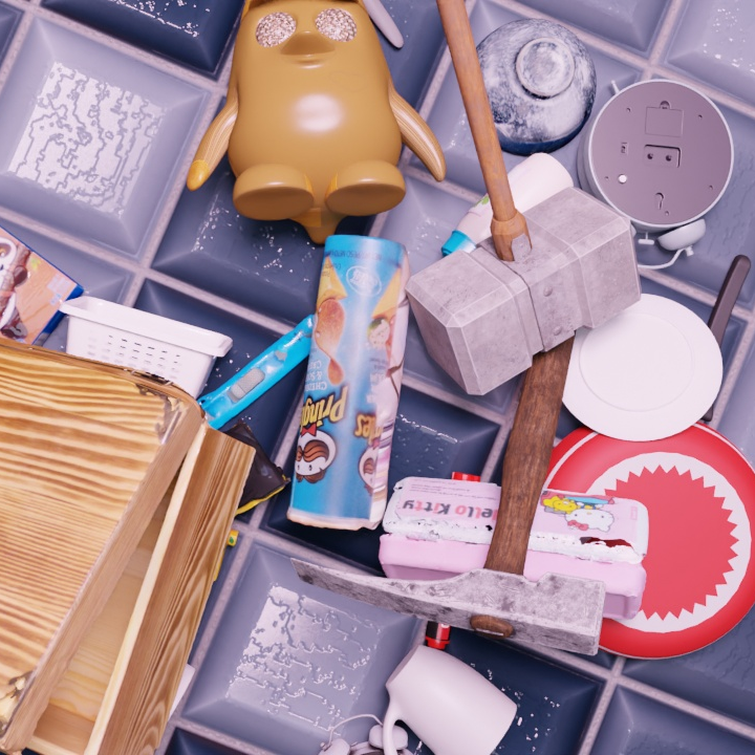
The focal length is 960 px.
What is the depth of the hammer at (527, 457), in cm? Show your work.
Edge pixels: (570, 338), (570, 652)
Physical span parallel to the image plane ≈ 24.3 cm
Span in pixels = 652 - 338 = 314 px
Distance = focal length * physical span / span in pixels = 960 * 24.3 / 314 = 74.3 cm
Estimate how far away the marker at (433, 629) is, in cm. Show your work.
Edge pixels: (466, 472), (433, 648)
Physical span parallel to the image plane ≈ 14.9 cm
Span in pixels = sqrt((466 - 433)^2 + (648 - 472)^2) = 179 px
Distance = focal length * physical span / span in pixels = 960 * 14.9 / 179 = 79.9 cm
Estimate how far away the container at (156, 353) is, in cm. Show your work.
Edge pixels: (62, 304), (221, 357)
Physical span parallel to the image plane ≈ 13.3 cm
Span in pixels = sqrt((221 - 62)^2 + (357 - 304)^2) = 168 px
Distance = focal length * physical span / span in pixels = 960 * 13.3 / 168 = 76.0 cm
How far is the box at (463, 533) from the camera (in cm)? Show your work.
Edge pixels: (379, 538), (646, 572)
Physical span parallel to the image plane ≈ 20.9 cm
Span in pixels = sqrt((646 - 379)^2 + (572 - 538)^2) = 269 px
Distance = focal length * physical span / span in pixels = 960 * 20.9 / 269 = 74.6 cm
